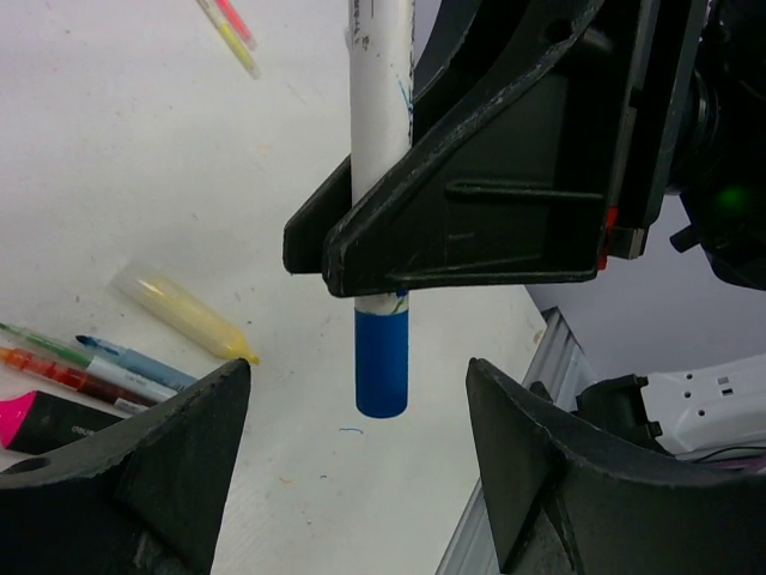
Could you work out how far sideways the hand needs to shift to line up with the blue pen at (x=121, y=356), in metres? 0.140 left
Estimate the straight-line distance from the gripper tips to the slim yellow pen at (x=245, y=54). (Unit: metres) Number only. 0.403
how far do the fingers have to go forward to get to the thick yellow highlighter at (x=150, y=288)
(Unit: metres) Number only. 0.110
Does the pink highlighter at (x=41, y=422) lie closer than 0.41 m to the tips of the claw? yes
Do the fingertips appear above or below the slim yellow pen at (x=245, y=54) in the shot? below
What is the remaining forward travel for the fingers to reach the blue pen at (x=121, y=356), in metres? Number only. 0.064
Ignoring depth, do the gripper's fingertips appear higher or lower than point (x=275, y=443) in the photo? higher
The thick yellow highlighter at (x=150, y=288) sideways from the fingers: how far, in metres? 0.137 left
